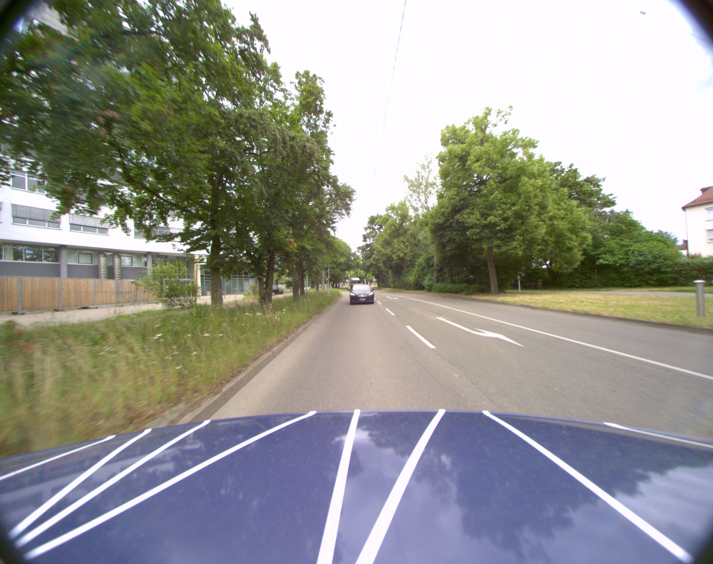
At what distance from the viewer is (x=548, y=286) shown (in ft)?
94.9

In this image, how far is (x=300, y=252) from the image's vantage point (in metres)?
10.5

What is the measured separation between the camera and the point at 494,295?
18487mm

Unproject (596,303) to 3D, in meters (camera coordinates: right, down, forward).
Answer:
(12.30, 0.97, 12.89)

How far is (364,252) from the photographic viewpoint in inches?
2110

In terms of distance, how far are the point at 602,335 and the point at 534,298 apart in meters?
9.82

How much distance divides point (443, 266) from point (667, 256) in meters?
15.9

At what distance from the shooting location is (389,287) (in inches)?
2126

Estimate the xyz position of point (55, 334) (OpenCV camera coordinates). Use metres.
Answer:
(-5.40, 0.88, 4.48)

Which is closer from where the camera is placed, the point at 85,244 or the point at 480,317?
the point at 480,317

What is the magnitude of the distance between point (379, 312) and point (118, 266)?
35.9 m

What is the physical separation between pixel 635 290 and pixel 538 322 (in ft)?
57.2

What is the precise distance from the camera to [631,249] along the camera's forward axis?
2034cm

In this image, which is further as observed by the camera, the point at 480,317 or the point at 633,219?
the point at 633,219

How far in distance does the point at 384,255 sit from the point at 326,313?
2405cm

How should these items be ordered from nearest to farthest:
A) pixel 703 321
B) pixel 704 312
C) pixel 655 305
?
1. pixel 703 321
2. pixel 704 312
3. pixel 655 305

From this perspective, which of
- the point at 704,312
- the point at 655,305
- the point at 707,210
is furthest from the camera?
the point at 707,210

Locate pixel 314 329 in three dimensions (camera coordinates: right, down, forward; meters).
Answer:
(-1.65, 1.69, 9.48)

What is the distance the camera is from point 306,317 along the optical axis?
35.5 feet

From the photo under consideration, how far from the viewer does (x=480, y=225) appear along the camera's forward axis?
51.3 ft

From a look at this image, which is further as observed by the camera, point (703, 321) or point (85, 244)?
point (85, 244)

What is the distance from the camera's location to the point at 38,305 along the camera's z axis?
15.2 m

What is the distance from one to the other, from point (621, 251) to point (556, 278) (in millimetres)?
7644
